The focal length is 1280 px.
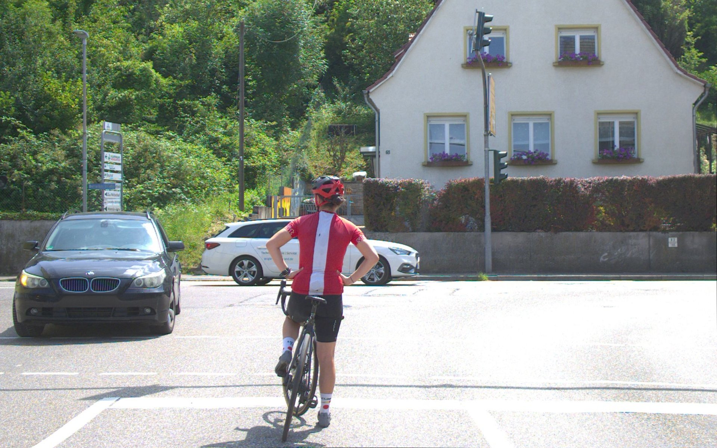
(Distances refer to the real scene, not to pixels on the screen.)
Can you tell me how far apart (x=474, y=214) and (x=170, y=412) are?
24.7 meters

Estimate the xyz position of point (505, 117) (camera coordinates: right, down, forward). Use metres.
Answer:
(4.54, -3.07, 38.79)

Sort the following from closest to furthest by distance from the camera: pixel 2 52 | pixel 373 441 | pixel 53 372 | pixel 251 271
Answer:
pixel 373 441 < pixel 53 372 < pixel 251 271 < pixel 2 52

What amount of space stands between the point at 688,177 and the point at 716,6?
42.1m

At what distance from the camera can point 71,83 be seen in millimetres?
40124

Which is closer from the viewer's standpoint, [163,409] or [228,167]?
[163,409]

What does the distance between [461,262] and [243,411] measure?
80.1 feet

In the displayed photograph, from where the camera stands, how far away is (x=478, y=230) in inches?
1335

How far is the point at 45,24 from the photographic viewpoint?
41416 millimetres

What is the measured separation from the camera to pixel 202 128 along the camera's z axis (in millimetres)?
53512

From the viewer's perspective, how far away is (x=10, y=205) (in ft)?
122

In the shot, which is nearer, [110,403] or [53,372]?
[110,403]

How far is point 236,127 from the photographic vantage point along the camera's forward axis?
172ft

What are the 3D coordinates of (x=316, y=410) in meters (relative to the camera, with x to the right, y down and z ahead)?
(-0.27, 1.28, 8.61)

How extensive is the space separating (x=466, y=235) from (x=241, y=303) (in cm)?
1420

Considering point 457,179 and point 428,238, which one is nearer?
point 428,238

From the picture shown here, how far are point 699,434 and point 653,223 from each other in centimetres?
2514

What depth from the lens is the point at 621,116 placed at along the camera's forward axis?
1526 inches

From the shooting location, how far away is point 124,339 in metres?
14.7

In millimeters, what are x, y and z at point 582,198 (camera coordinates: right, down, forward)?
(5890, -547, 33324)

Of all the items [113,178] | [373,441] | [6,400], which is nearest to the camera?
[373,441]

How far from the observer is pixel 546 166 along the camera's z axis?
38745mm

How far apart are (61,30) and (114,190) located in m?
14.5
